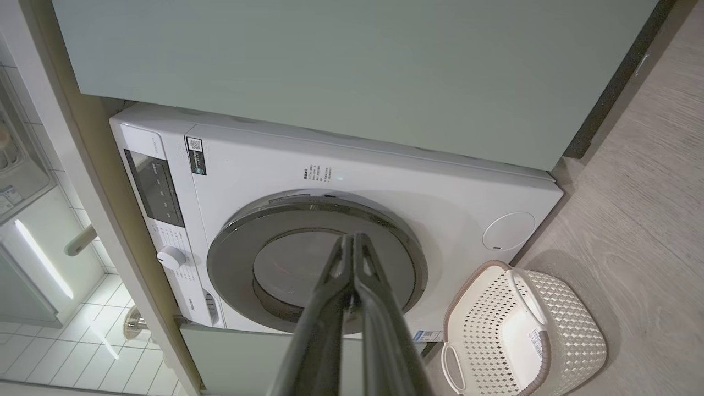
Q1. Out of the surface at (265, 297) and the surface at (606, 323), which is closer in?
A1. the surface at (606, 323)

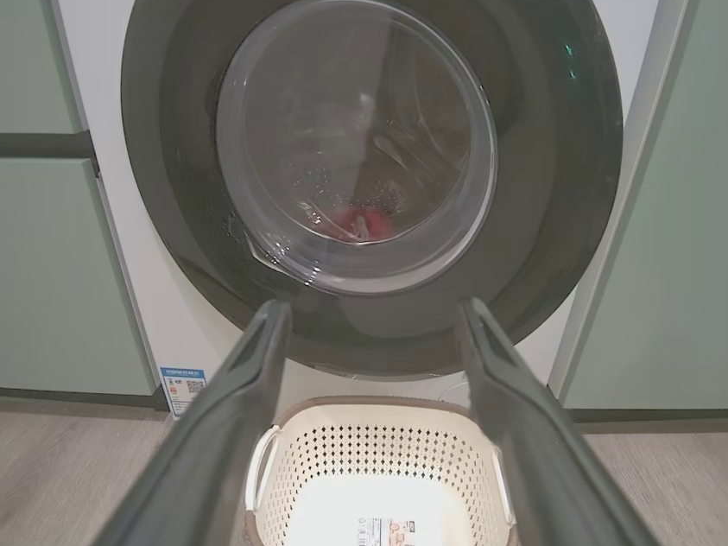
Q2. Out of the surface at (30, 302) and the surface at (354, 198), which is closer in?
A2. the surface at (354, 198)

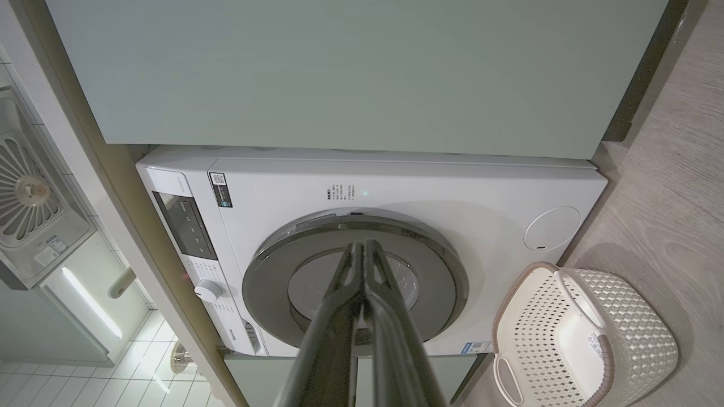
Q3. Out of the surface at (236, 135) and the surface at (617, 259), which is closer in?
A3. the surface at (236, 135)

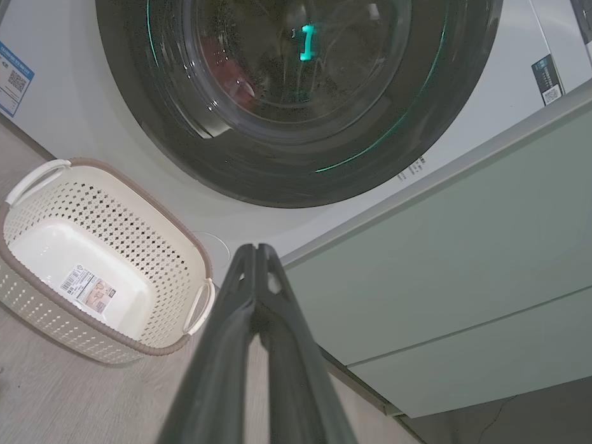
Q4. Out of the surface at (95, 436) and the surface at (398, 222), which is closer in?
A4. the surface at (95, 436)

